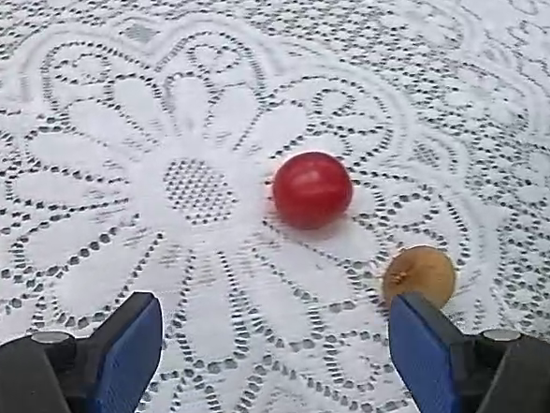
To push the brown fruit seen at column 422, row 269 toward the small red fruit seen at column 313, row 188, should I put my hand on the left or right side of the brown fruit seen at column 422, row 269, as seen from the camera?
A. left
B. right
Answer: B.
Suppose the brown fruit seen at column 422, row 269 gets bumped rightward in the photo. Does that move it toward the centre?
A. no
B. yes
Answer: A.
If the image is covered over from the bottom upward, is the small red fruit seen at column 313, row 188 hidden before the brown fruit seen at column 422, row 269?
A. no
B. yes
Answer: A.
